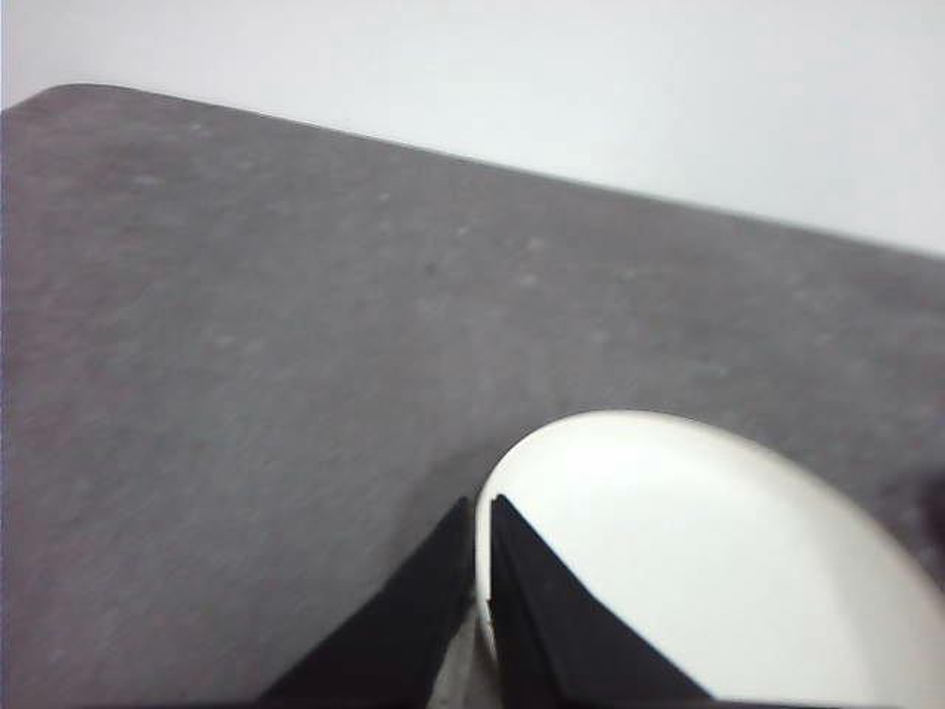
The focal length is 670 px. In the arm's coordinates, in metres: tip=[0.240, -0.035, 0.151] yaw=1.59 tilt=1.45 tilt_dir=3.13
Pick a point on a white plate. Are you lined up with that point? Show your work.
White plate: pixel (694, 578)
Going straight down, the gripper lands: below the image
Error right in the image ≈ 0.121 m
Error up in the image ≈ 0.122 m
Image right, in the arm's axes = (cos(yaw), sin(yaw)) = (cos(1.59), sin(1.59)) = (-0.019, 1.000)
Image up, in the arm's axes = (-sin(yaw), cos(yaw)) = (-1.000, -0.019)
Move = error right × image right + error up × image up = 0.121 × (-0.019, 1.000) + 0.122 × (-1.000, -0.019) = (-0.124, 0.119) m
Target = tip + move = (0.240, -0.035) + (-0.124, 0.119) = (0.116, 0.084) m
Distance to move = √((-0.124)² + 0.119²) = 0.172 m
Lined up (within 0.02 m)? 0.172 ≥ 0.02, so no
